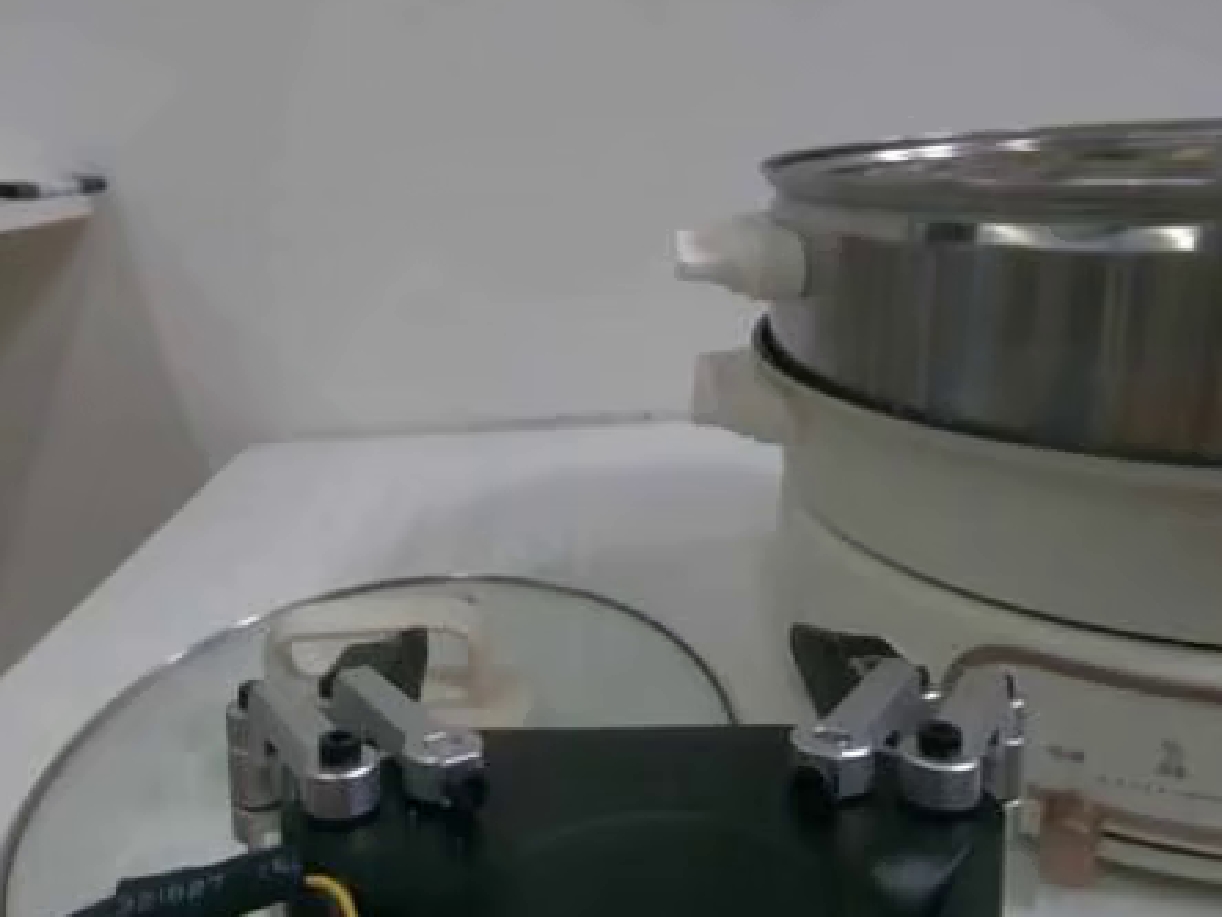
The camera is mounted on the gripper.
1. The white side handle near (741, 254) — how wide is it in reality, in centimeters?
4.5 centimeters
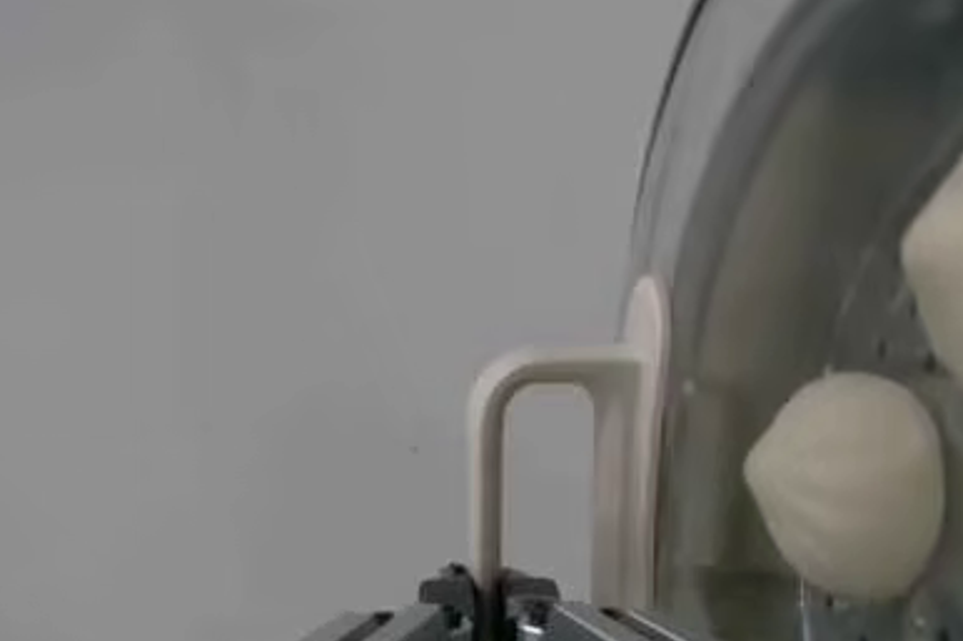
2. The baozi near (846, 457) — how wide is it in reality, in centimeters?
6.0 centimeters
